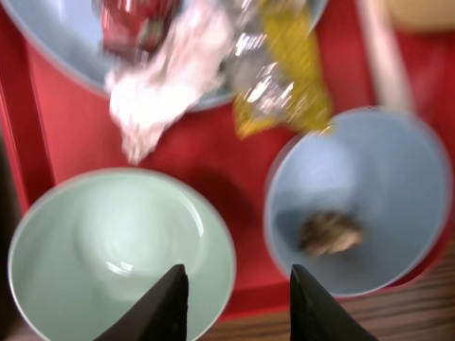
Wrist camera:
Suppose two grippers wait at opposite side edges of the image. Which one, right or left, has the longer reach to the red serving tray seen at [63, 137]?

right

Which thirds line could the light blue bowl seen at [370, 170] reach without crossing the centre of the frame: right or left?

right

